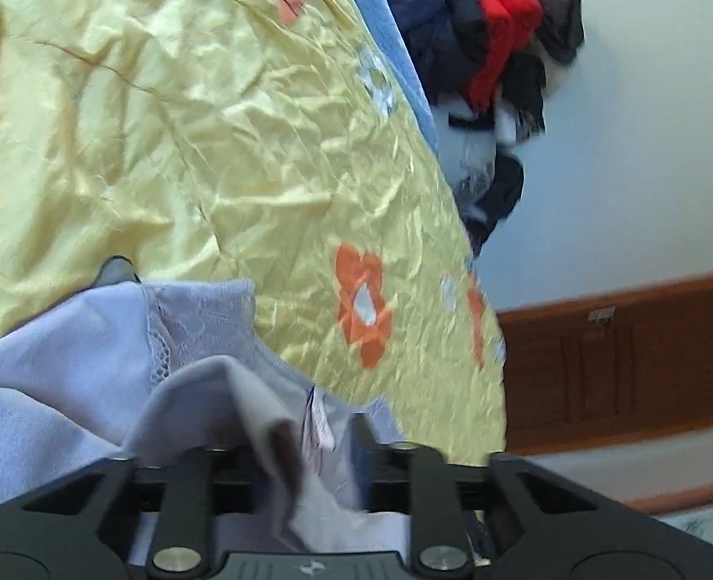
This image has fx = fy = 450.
In this photo, does the spot at pixel <400, 334> lie less than 700 millimeters from the point the shot was taken from? (Y/N)
Y.

The spot at pixel <303, 219> or the spot at pixel <425, 315>, which one's closer?
The spot at pixel <303, 219>.

If I'm looking through this camera, how far away is the spot at pixel <334, 153> (millimetres)?
352 millimeters.

Can you see whether the spot at pixel <258, 21> or the spot at pixel <137, 373> is farther from the camera?
The spot at pixel <258, 21>.

What depth would a depth sensor at the camera report for the spot at pixel <455, 297> (millimetres)?
632 millimeters.

Calculate the distance from the spot at pixel <334, 153> to the spot at pixel <258, 21>. Give it in millimetres.
122 millimeters.

I'd like to know the distance between the spot at pixel <400, 334> and the spot at pixel <303, 219>. Give it in millimetres.
176 millimeters.

How far are the spot at pixel <425, 315> and the spot at pixel <455, 297> from each other (millimetres)?
160 millimeters.

